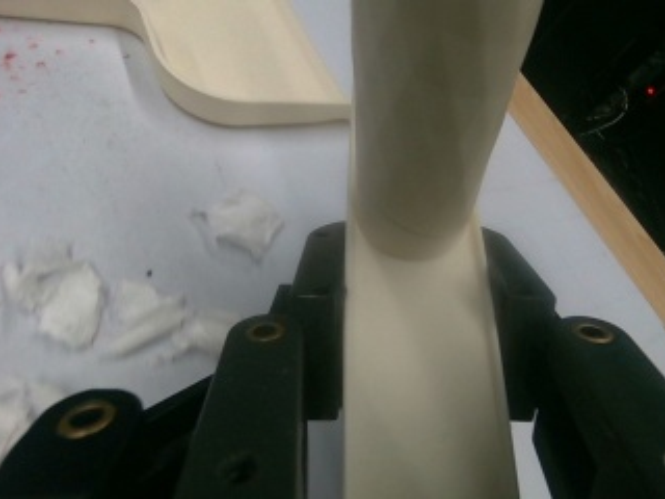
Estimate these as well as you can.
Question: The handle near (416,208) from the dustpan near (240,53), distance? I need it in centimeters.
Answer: 21.1 centimetres.

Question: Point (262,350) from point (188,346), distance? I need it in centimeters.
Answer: 10.3 centimetres.

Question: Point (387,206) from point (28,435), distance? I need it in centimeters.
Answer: 6.6 centimetres.

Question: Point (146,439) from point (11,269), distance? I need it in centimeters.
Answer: 12.7 centimetres.

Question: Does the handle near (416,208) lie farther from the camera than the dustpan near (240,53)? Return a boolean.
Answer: False

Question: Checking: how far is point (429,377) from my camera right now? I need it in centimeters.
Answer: 7.7 centimetres.

